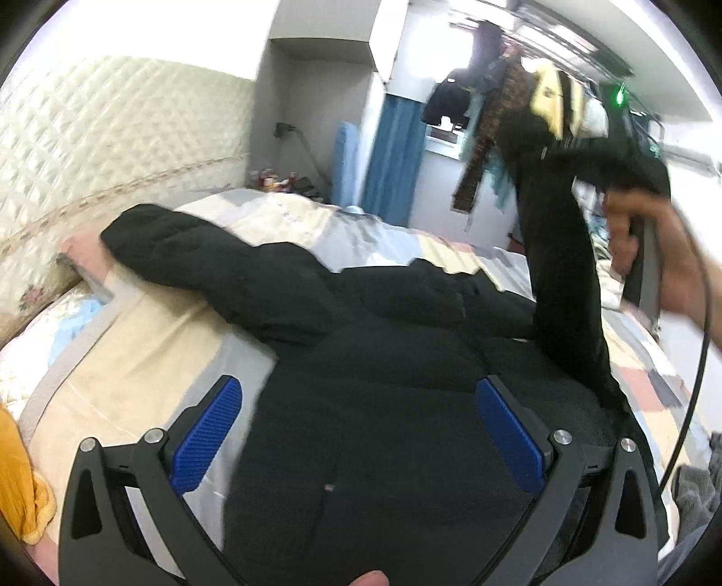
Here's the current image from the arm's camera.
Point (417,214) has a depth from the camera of 221.7 cm.
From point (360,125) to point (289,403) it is 137.0 cm.
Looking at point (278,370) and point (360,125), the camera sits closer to point (278,370).
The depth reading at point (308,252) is 41.6 cm.
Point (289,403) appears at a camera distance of 25.1 cm.
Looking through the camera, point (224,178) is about 86.7 cm away.
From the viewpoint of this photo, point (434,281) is 52.5 cm away.
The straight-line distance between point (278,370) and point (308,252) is 19.1 cm.
